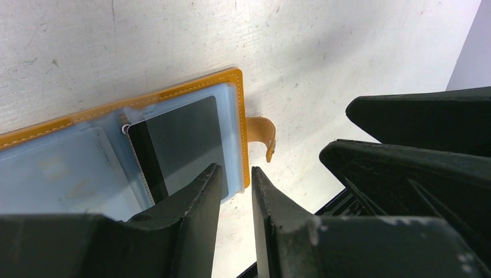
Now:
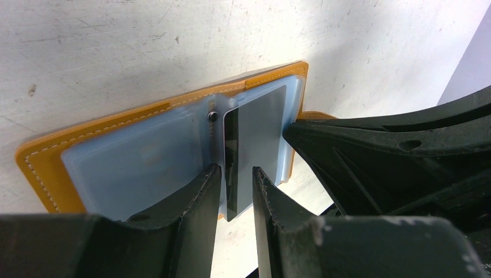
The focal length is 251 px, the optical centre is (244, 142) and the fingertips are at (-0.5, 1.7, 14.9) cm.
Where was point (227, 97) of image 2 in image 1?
[134, 110]
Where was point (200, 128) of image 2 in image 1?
[111, 141]
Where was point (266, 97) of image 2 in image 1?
[185, 109]
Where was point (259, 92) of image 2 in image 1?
[174, 105]
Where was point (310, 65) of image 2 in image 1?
[241, 68]
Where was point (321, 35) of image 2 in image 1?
[246, 36]
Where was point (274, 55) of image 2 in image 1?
[188, 64]
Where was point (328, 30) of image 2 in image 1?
[255, 31]
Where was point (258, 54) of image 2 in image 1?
[165, 65]
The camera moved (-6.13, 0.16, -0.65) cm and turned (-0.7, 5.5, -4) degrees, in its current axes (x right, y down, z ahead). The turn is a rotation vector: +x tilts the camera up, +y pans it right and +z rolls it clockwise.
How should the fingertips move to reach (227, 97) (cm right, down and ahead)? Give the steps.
In image 1: (134, 110)
Lens distortion: small
With the camera's turn undone = (134, 110) rotated by (0.7, -5.5, 4) degrees = (106, 96)
Disparity in x = 106 - 227 = -121 px
Pixels from centre = 106 - 244 = -138 px
Depth = (focal length * move right - pixels from centre * move ahead) / disparity = (251 * (-6.13) - (-138) * (-0.65)) / (-121) = (-1538.63 - 89.7) / (-121) = -1628.33 / (-121) = 13.5 cm
Right of the camera = (x - centre x) * depth / focal length = (227 - 244) * 13.5 / 251 = -0.9 cm
Down from the camera = (y - centre y) * depth / focal length = (97 - 142) * 13.5 / 251 = -2.4 cm
From the fingertips = (right, down, depth) - fingertips = (-0.9, -2.4, 13.5) - (-0.5, 1.7, 14.9) = (-0.4, -4.1, -1.4) cm
Between the fingers? no
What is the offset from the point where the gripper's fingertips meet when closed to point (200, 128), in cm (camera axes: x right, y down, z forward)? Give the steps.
In image 1: (111, 141)
Lens distortion: small
With the camera's turn undone = (111, 141) rotated by (0.7, -5.5, 4) degrees = (79, 127)
Disparity in x = 79 - 200 = -121 px
Pixels from centre = 79 - 244 = -165 px
Depth = (focal length * move right - pixels from centre * move ahead) / disparity = (251 * (-6.13) - (-165) * (-0.65)) / (-121) = (-1538.63 - 107.25) / (-121) = -1645.88 / (-121) = 13.6 cm
Right of the camera = (x - centre x) * depth / focal length = (200 - 244) * 13.6 / 251 = -2.4 cm
Down from the camera = (y - centre y) * depth / focal length = (128 - 142) * 13.6 / 251 = -0.8 cm
From the fingertips = (right, down, depth) - fingertips = (-2.4, -0.8, 13.6) - (-0.5, 1.7, 14.9) = (-1.9, -2.5, -1.3) cm
Between the fingers? no
